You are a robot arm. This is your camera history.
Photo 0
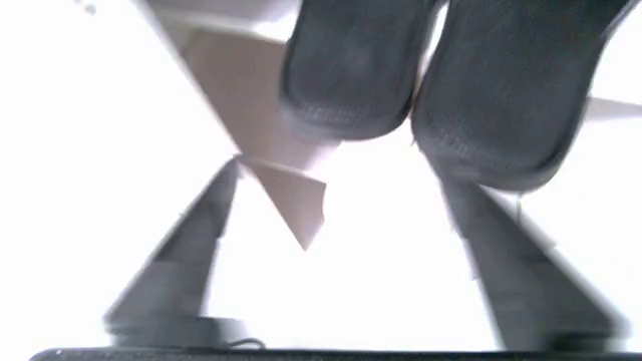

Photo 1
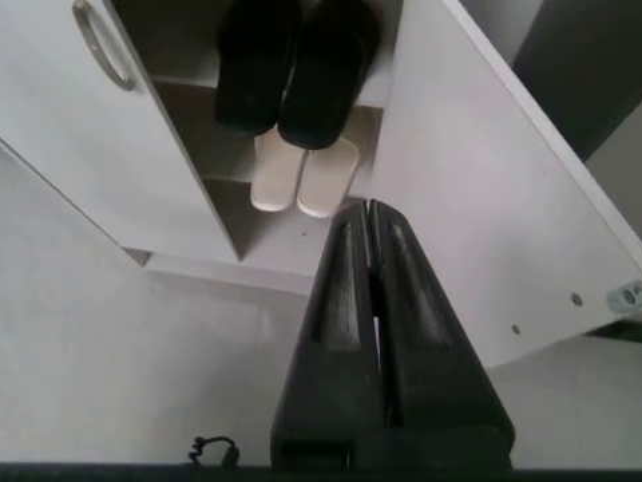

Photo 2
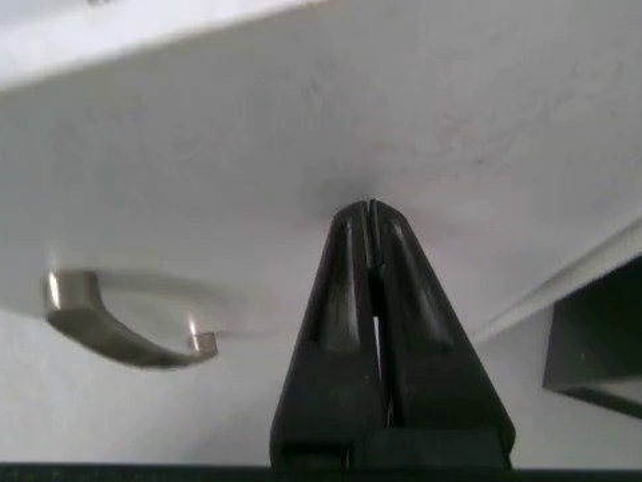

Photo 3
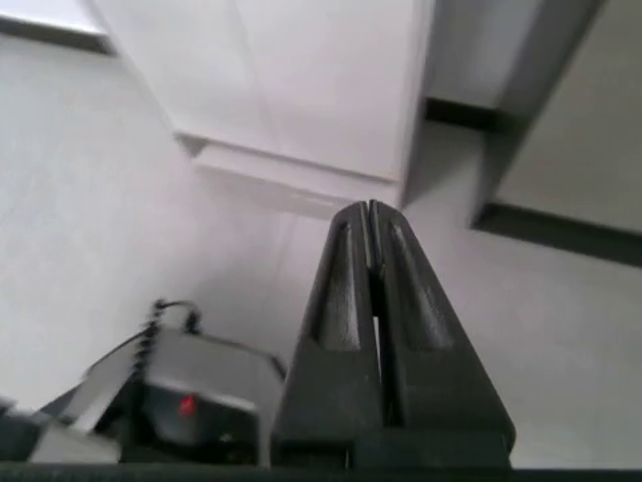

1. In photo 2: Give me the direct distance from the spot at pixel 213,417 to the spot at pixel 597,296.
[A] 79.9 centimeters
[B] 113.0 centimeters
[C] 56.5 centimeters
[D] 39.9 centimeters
[A]
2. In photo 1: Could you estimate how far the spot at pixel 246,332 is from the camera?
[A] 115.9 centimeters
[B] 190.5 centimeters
[A]
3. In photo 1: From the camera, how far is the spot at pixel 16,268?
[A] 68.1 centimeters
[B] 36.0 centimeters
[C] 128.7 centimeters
[C]
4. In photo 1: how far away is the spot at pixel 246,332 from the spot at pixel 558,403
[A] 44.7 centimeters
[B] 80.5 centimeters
[B]
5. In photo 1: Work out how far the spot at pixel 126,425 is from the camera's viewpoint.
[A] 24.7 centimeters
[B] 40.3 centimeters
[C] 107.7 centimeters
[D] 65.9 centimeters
[C]
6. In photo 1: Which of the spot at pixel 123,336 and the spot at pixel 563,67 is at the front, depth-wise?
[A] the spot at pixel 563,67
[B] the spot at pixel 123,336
[A]
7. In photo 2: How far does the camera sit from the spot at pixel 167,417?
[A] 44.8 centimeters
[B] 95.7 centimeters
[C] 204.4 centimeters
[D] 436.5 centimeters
[B]
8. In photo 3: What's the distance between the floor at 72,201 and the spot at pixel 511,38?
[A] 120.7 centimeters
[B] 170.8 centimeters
[A]
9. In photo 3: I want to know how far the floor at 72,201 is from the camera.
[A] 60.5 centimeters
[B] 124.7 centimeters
[B]
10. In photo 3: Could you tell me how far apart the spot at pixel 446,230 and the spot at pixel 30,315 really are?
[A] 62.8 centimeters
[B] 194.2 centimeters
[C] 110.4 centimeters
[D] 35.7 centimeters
[C]
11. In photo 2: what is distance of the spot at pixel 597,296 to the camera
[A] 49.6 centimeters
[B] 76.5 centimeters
[B]
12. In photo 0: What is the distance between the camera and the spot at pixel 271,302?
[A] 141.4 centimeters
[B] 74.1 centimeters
[B]
